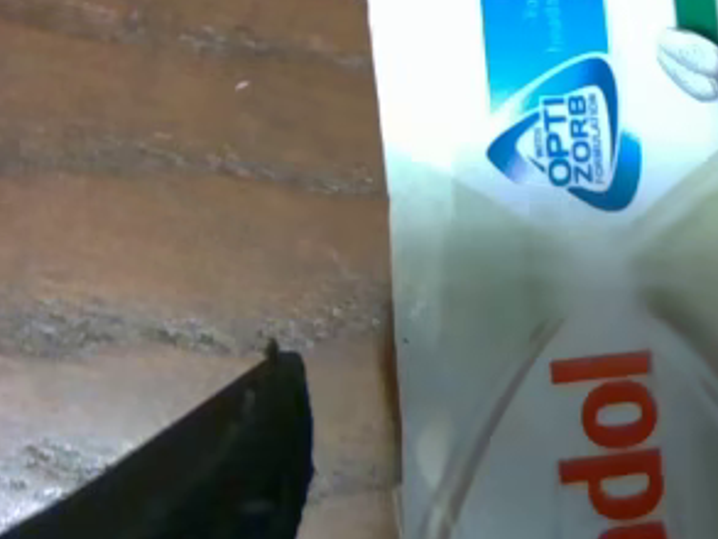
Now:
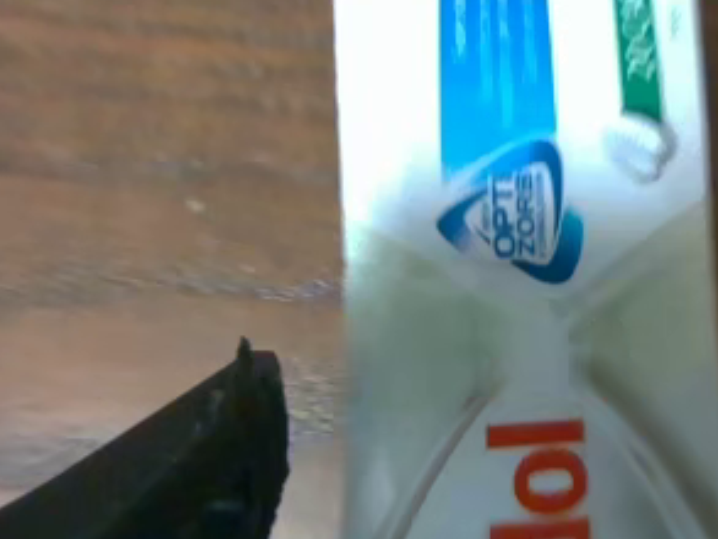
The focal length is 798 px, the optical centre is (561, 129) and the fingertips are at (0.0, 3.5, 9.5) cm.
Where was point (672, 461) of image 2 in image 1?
out of view
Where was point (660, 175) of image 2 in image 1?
out of view
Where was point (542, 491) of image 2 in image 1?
[611, 424]
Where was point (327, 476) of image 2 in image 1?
[367, 377]
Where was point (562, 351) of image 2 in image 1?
[624, 281]
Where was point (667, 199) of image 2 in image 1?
out of view
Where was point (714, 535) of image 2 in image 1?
out of view
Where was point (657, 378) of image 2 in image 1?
out of view
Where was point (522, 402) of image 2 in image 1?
[586, 335]
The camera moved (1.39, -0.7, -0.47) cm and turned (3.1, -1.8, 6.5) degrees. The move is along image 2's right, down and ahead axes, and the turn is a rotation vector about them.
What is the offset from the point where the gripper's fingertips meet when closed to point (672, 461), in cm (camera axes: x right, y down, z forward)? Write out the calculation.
Same point in image 1: out of view, so can't triangulate
Depth by eye ≈ 9.5 cm
Right of the camera = (x - centre x) · depth / focal length = (672 - 561) · 9.5 / 798 = 1.3 cm
Down from the camera = (y - centre y) · depth / focal length = (461 - 129) · 9.5 / 798 = 4.0 cm
Offset = (right, down, depth) - fingertips = (1.3, 4.0, 9.5) - (0.0, 3.5, 9.5) = (1.3, 0.5, 0.0) cm
Between the fingers? yes
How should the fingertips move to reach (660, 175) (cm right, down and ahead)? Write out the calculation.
Same point in image 1: out of view, so can't triangulate
Depth by eye ≈ 10.7 cm
Right of the camera = (x - centre x) · depth / focal length = (660 - 561) · 10.7 / 798 = 1.3 cm
Down from the camera = (y - centre y) · depth / focal length = (175 - 129) · 10.7 / 798 = 0.6 cm
Offset = (right, down, depth) - fingertips = (1.3, 0.6, 10.7) - (0.0, 3.5, 9.5) = (1.3, -2.9, 1.2) cm
Between the fingers? no
